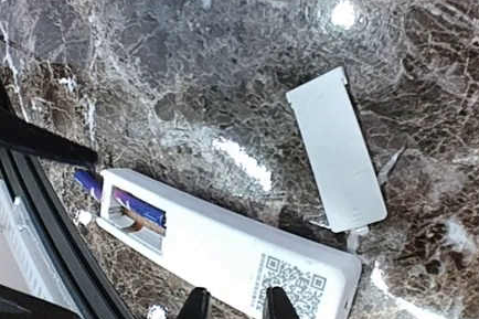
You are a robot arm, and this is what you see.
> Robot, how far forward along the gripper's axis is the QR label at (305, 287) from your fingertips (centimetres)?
2.4 cm
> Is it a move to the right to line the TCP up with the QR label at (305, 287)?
yes
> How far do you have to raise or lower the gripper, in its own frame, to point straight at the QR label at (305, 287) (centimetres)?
down 2.5 cm
